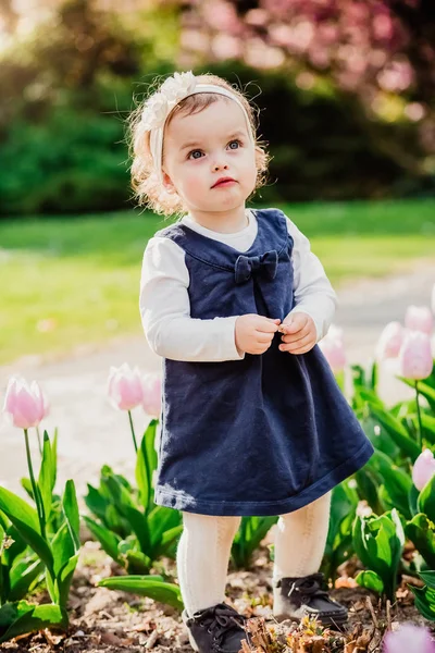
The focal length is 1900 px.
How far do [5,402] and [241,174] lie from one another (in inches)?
32.5

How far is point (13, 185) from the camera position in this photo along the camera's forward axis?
1328 inches

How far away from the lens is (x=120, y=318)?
44.7 ft

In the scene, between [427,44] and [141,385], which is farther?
[427,44]

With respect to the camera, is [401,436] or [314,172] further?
[314,172]

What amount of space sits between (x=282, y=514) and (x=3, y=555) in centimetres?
95

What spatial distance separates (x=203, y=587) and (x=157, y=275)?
74 centimetres

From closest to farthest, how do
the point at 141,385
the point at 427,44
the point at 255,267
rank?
the point at 255,267
the point at 141,385
the point at 427,44

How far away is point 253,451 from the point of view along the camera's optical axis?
13.7ft

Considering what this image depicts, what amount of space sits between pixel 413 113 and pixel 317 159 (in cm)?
247

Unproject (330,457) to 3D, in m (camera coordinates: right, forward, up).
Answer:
(0.27, 4.50, -0.31)

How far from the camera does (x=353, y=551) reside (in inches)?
203

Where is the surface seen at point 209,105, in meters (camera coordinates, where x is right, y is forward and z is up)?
(-0.02, 4.32, 0.50)

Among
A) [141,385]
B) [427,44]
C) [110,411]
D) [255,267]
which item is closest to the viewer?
[255,267]

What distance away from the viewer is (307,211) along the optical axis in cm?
2894

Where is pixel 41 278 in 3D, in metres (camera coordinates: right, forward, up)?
(-1.65, 17.81, 0.45)

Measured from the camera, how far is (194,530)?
437cm

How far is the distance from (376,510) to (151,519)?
778 mm

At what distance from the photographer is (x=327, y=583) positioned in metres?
5.18

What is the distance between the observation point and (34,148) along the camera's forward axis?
34.8m

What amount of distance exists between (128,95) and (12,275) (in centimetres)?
1760

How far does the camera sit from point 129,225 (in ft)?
87.4
